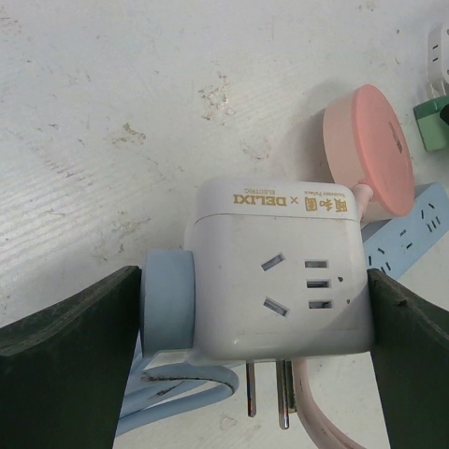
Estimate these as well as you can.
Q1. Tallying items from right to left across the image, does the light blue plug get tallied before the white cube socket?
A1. no

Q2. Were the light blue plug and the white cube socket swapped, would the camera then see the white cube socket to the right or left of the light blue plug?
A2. left

